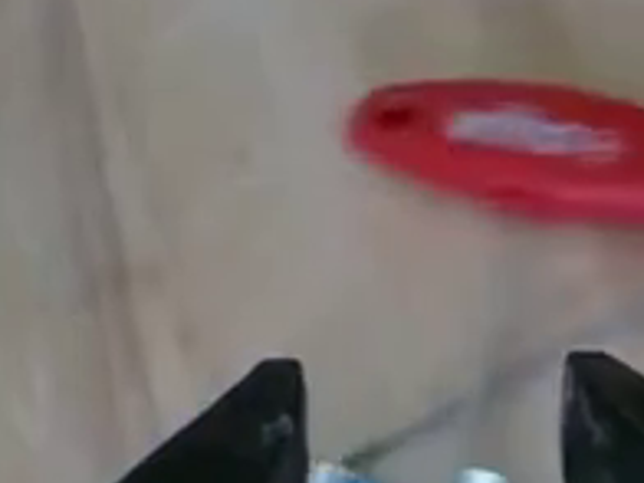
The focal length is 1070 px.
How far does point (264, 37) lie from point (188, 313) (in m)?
0.069

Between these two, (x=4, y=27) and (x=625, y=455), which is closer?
(x=625, y=455)

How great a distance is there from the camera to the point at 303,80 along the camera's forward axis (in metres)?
0.245

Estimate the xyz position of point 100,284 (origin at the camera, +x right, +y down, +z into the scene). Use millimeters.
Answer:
(-49, 9, 237)

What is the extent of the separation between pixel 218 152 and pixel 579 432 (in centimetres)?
15.4

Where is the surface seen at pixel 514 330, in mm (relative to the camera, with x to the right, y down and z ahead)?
(38, 17, 208)

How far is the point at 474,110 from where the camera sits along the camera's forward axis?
21.2cm

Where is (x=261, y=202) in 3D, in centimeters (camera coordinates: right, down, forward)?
(-1.3, -0.9, 23.5)

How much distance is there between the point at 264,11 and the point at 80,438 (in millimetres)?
108

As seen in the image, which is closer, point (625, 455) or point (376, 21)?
point (625, 455)

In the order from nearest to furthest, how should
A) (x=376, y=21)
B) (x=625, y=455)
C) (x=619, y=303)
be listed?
(x=625, y=455) < (x=619, y=303) < (x=376, y=21)

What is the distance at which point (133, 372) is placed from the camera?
22.7 cm

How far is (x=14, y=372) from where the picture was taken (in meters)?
0.234

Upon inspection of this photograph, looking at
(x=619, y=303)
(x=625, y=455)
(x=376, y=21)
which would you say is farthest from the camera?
(x=376, y=21)

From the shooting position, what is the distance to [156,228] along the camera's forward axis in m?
0.239

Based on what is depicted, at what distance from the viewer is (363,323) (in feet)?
0.713

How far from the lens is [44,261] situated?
0.244 metres

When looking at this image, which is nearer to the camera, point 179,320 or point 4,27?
point 179,320

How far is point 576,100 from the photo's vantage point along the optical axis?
0.684 ft

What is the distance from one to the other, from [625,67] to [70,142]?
0.422 ft

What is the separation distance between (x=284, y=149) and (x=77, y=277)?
2.14 inches

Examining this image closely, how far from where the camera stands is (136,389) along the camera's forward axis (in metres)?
0.225

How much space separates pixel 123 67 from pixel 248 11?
3.3cm
